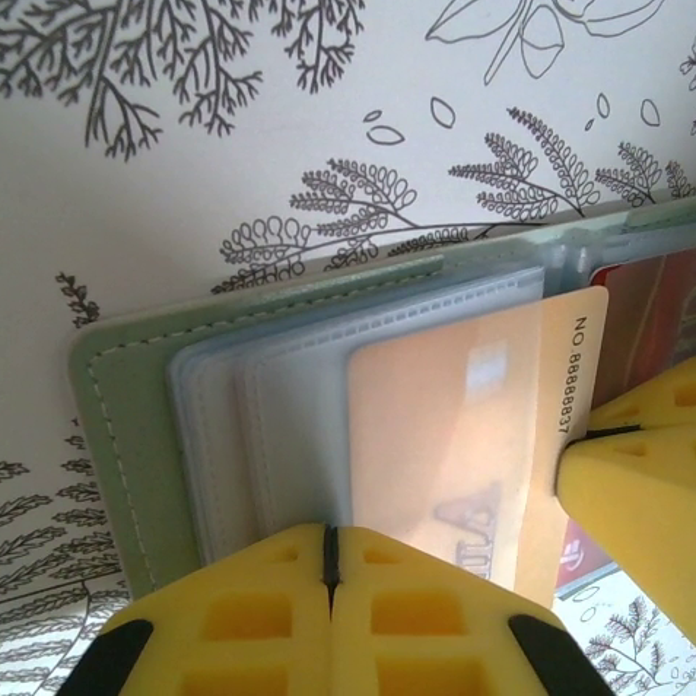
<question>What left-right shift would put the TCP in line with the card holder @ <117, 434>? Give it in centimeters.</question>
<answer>3.0 cm to the left, roughly.</answer>
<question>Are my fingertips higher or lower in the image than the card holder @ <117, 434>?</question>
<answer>The fingertips are lower in the image.</answer>
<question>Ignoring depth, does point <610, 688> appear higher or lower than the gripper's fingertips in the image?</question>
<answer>Point <610, 688> is lower in the image.</answer>
